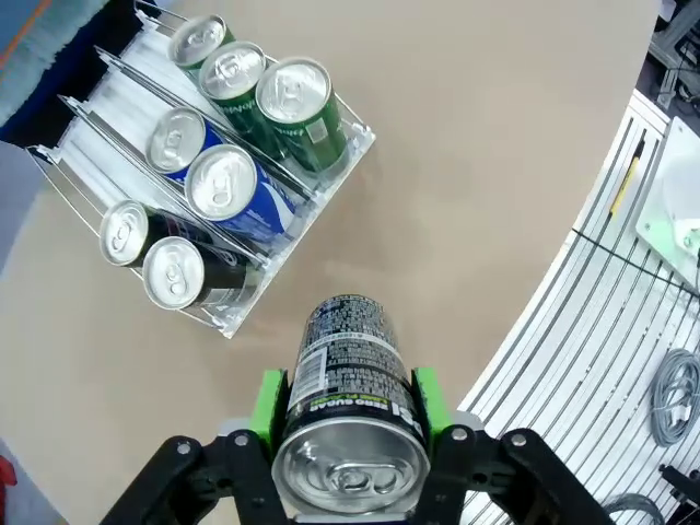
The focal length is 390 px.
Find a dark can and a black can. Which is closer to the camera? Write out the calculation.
Dark can: pixel (351, 456), depth ≈ 10.3 cm
Black can: pixel (186, 272), depth ≈ 26.0 cm
Compare the depths: 10.3 < 26.0
Closer: dark can
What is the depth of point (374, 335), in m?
0.156
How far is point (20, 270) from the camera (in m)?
0.418
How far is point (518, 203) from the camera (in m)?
0.363
